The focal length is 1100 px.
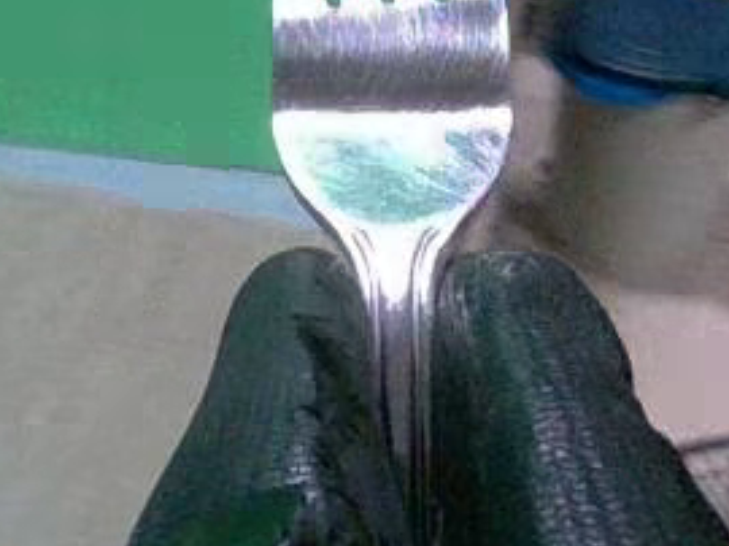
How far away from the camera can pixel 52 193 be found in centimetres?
34.7

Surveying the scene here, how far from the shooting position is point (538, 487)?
67mm

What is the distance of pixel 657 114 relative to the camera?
1.06m

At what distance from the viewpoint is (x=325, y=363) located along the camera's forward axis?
76mm

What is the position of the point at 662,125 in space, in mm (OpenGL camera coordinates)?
(289, 144, -1072)

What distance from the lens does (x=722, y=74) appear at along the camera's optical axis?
102.4 centimetres

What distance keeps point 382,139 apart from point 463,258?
0.058 feet

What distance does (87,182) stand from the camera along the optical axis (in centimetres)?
34.9

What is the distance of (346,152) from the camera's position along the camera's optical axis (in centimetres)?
11.0

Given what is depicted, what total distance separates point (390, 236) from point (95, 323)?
0.689 feet

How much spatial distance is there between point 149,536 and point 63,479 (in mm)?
203

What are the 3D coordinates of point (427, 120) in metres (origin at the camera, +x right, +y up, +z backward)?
(0.006, 0.016, -0.111)

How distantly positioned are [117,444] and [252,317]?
0.19 metres

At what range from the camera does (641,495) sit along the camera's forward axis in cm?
6.6

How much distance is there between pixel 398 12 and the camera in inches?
4.49

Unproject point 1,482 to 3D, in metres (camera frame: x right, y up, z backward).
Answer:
(-0.086, -0.049, -0.259)
